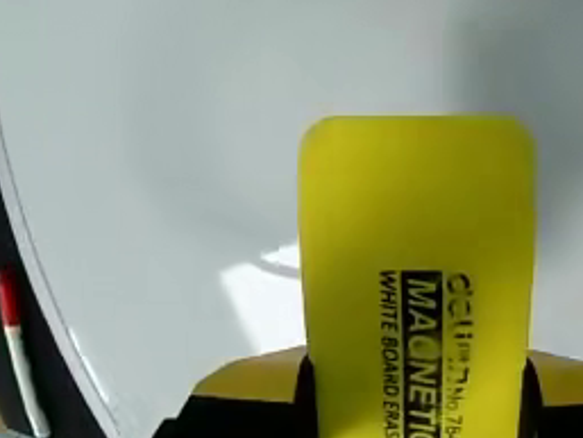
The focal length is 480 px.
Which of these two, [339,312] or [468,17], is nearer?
[339,312]

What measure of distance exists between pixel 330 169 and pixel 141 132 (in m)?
0.19

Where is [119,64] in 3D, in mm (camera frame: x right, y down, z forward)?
(-103, -83, 254)

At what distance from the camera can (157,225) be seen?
0.26 m

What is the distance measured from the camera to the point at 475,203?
0.08 m

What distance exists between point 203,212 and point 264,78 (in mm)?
76

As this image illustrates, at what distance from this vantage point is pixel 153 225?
262 millimetres

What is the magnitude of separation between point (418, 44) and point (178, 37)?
128mm

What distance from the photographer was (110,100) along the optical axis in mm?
259

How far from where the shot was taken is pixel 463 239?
0.09 m

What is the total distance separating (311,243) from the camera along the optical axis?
0.09 meters

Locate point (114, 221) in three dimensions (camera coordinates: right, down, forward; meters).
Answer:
(-0.105, 0.004, 0.270)

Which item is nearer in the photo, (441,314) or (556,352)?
(441,314)

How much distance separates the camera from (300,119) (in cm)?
22.7

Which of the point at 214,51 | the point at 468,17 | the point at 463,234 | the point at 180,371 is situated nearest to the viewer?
the point at 463,234

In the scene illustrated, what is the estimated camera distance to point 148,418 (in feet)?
0.96

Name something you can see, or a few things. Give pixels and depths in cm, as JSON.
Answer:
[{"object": "eraser", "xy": [418, 321], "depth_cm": 8.8}, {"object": "flat yellow block", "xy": [418, 253], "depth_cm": 8.7}]
